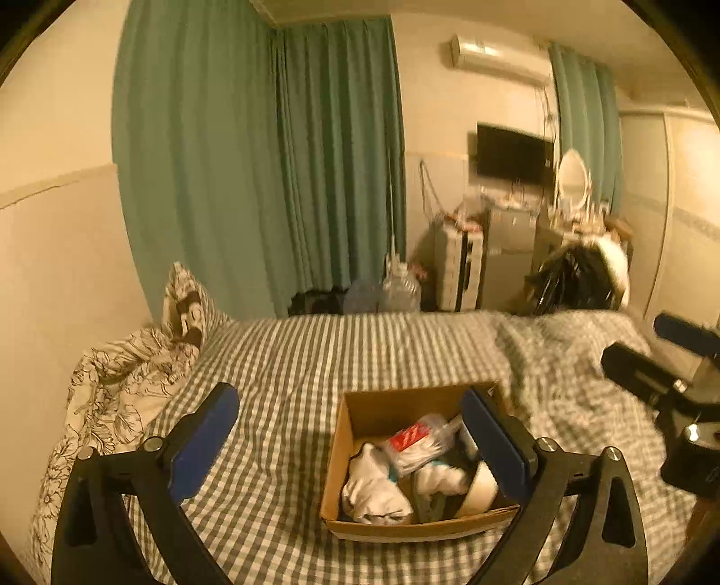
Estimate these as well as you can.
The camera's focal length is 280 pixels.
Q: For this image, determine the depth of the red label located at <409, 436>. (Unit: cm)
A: 32.7 centimeters
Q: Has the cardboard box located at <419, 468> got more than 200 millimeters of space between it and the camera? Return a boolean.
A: true
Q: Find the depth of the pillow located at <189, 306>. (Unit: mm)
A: 495 millimeters
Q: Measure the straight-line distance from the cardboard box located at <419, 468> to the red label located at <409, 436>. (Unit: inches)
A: 2.0 inches
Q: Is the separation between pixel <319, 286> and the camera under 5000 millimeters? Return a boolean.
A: true
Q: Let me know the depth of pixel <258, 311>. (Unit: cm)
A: 152.7 centimeters
